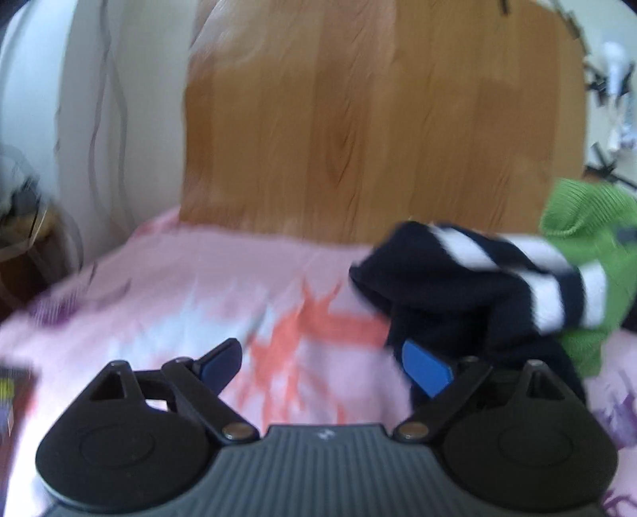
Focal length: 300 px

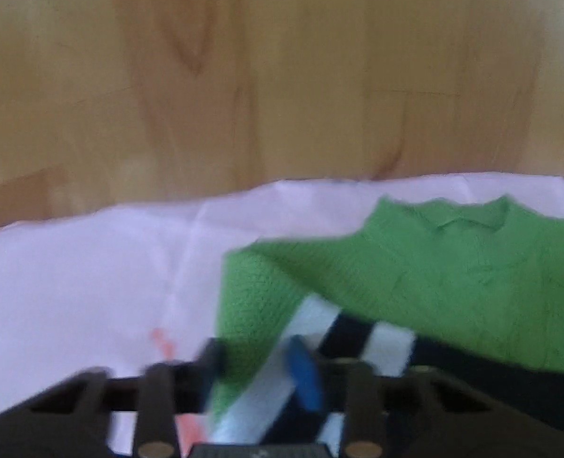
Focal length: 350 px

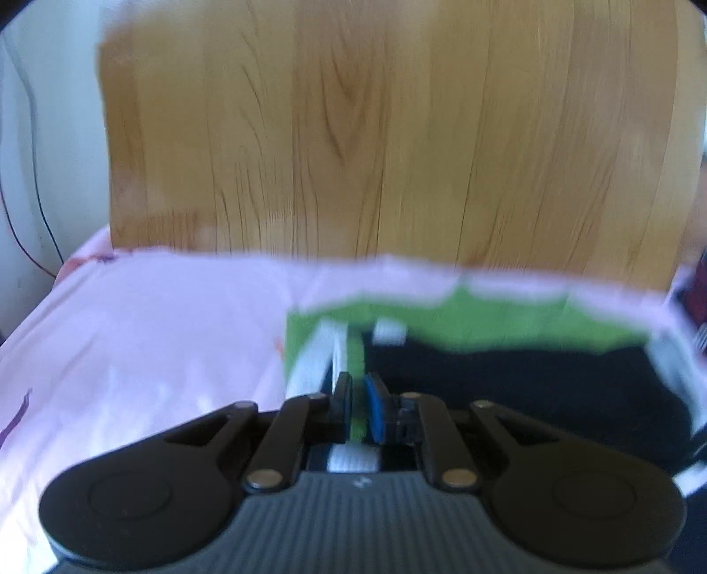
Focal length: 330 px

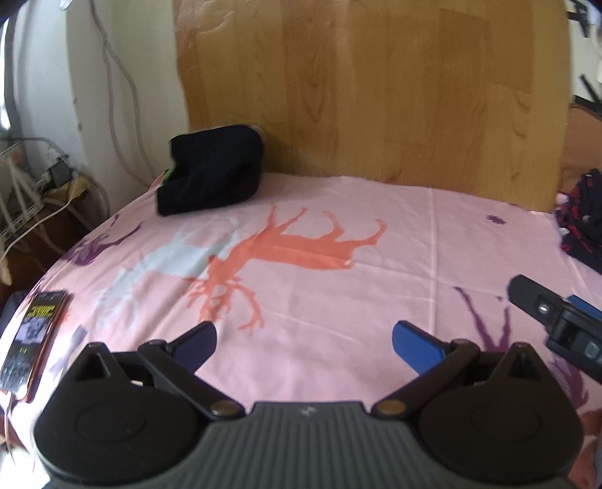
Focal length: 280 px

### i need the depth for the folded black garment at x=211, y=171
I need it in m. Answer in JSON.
{"result_m": 0.325}

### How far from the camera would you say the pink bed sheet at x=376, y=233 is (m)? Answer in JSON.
{"result_m": 0.322}

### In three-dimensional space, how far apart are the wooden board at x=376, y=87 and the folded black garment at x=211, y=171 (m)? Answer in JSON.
{"result_m": 0.258}

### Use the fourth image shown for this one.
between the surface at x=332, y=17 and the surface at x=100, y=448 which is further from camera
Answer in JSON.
{"result": "surface at x=332, y=17"}

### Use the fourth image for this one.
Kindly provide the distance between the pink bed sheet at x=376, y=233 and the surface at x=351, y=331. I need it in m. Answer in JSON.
{"result_m": 0.142}

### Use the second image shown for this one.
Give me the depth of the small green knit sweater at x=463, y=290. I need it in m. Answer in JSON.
{"result_m": 0.182}

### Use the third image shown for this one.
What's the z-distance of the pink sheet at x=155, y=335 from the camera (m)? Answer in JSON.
{"result_m": 0.222}

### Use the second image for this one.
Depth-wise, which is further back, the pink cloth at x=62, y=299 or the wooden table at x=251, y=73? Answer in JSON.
{"result": "wooden table"}

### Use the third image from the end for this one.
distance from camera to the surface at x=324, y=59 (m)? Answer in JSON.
{"result_m": 0.236}

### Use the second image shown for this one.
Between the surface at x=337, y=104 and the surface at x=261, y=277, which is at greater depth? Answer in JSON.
{"result": "surface at x=337, y=104"}

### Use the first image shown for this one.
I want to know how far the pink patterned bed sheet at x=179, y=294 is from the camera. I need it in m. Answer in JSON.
{"result_m": 0.278}

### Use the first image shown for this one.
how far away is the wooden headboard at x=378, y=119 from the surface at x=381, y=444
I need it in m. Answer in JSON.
{"result_m": 0.465}

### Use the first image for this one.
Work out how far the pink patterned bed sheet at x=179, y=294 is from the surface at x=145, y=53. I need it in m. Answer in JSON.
{"result_m": 0.503}

